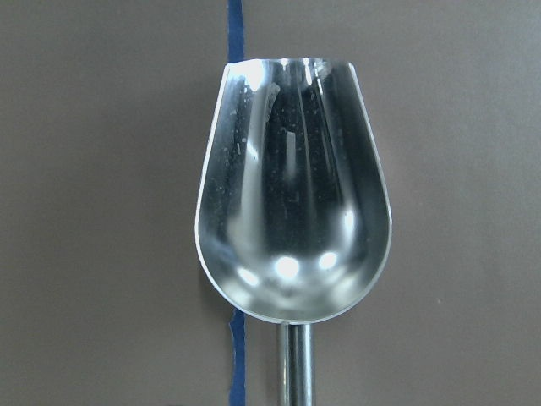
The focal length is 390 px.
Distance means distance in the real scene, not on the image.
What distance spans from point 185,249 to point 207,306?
0.124ft

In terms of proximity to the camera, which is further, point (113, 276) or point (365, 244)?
point (113, 276)

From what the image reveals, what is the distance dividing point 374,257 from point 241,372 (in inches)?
4.35

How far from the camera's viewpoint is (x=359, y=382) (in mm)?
238

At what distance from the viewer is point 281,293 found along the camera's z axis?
0.662 feet

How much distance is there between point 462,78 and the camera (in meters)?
0.23

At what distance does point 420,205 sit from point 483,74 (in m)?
0.09

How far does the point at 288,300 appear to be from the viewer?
0.652 ft

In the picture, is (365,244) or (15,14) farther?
(15,14)

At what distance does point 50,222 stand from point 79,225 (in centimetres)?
1.8

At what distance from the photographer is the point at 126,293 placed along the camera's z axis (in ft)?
0.79

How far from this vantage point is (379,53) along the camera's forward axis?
0.773 ft

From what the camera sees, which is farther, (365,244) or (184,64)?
(184,64)

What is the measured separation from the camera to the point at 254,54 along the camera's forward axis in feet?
0.78

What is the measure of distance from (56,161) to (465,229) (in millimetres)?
253

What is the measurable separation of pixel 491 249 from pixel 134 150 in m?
0.23

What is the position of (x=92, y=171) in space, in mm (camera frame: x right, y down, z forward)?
(-110, -19, 240)

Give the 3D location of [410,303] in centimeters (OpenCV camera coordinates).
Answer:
(8.4, 6.2, 23.7)

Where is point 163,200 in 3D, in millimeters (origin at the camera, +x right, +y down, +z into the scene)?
(-66, -1, 239)

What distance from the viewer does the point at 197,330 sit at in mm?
240

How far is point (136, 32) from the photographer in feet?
0.78
